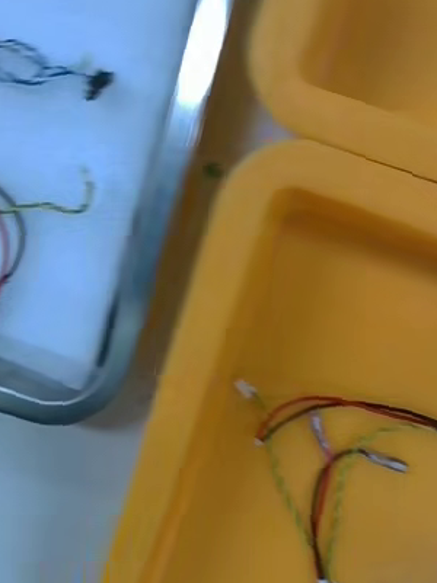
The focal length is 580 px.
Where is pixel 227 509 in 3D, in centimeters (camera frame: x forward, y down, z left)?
(26.9, 10.5, -0.5)

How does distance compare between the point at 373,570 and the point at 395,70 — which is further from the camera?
the point at 373,570

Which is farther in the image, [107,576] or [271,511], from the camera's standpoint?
[271,511]

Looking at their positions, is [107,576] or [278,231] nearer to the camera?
[107,576]

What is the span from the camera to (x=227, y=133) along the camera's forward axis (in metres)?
0.25

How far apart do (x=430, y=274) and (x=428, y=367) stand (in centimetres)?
4.1

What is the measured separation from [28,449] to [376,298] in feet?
0.60

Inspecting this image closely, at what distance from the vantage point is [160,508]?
0.21 meters

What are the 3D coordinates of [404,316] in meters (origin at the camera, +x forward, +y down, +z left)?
(0.246, 0.011, -0.080)

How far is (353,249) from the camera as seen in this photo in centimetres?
24.7

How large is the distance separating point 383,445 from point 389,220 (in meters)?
0.12

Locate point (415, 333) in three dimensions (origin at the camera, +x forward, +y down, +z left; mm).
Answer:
(247, 18, -86)

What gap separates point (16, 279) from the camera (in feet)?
0.88

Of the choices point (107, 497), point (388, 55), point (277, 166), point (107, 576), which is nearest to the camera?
point (277, 166)

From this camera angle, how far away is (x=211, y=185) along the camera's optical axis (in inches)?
10.00

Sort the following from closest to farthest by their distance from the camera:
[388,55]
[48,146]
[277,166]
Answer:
[277,166] < [388,55] < [48,146]

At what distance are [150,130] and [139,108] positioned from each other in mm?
10

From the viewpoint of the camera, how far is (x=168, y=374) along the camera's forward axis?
19.8 centimetres

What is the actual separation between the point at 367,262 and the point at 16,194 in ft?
0.52

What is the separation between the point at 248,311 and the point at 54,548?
0.16 m

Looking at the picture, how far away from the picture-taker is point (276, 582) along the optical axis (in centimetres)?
27.0

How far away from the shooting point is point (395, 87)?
238mm

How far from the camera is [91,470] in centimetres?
28.1
